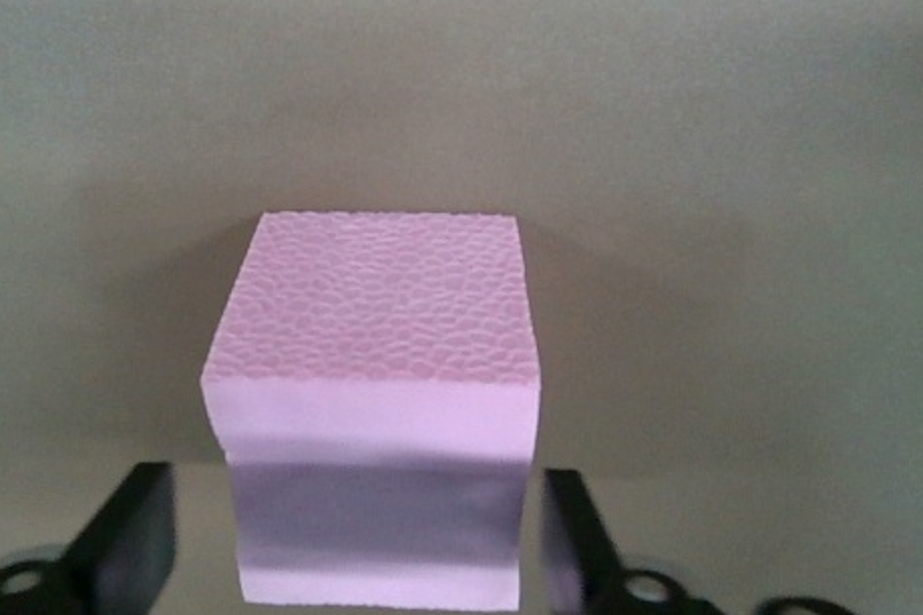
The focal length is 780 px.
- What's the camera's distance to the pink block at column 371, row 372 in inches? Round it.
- 5 inches.
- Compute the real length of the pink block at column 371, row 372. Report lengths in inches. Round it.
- 3 inches.
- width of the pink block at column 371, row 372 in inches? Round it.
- 2 inches.
